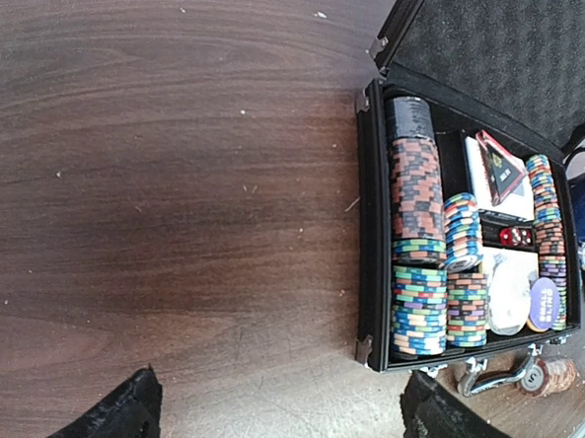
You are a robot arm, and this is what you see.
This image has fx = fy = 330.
the case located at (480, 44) lateral offset relative to the gripper = Right by 160 mm.
EE vertical move in image to aim at the case = Up.
